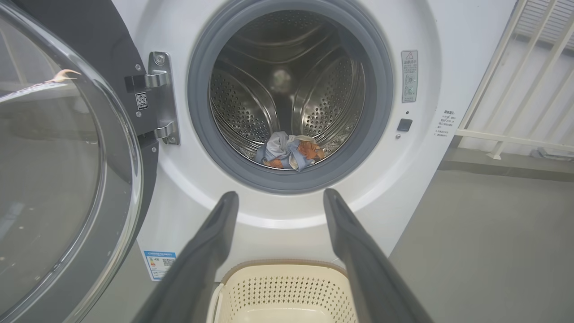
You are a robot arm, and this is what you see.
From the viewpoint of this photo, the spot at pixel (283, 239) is 45.8 centimetres away.
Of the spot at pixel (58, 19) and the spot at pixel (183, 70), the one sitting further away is the spot at pixel (183, 70).
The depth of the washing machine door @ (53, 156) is 17.7 centimetres.
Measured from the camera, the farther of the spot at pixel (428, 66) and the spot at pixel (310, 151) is the spot at pixel (310, 151).
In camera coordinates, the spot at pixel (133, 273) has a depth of 52.6 centimetres.
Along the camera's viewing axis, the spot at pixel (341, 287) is 46.5 centimetres out.
